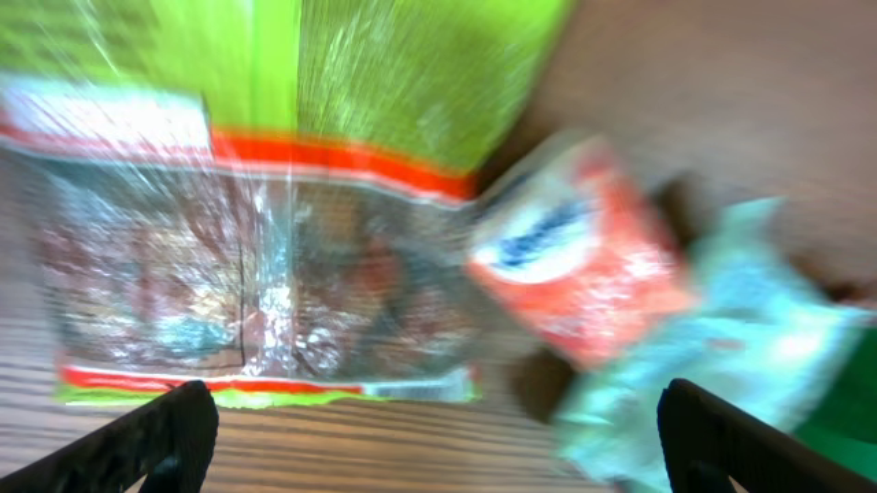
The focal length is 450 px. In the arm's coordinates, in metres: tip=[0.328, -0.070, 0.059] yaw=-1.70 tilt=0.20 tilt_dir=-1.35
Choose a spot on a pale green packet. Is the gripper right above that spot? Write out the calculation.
Pale green packet: at (759, 347)
Where the gripper would land: (408, 302)
Offset right in the image: about 0.130 m
Offset up in the image: about -0.028 m
Image right, in the arm's axes = (cos(yaw), sin(yaw)) = (cos(-1.70), sin(-1.70)) = (-0.129, -0.992)
Image up, in the arm's axes = (-sin(yaw), cos(yaw)) = (0.992, -0.129)
Move = offset right * image right + offset up * image up = 0.130 * (-0.129, -0.992) + (-0.028) * (0.992, -0.129) = (-0.045, -0.125) m
Goal = tip + move = (0.328, -0.070) + (-0.045, -0.125) = (0.283, -0.195) m
Distance to move = sqrt((-0.045)^2 + (-0.125)^2) = 0.133 m
Lined up (within 0.02 m)? 0.133 >= 0.02, so no
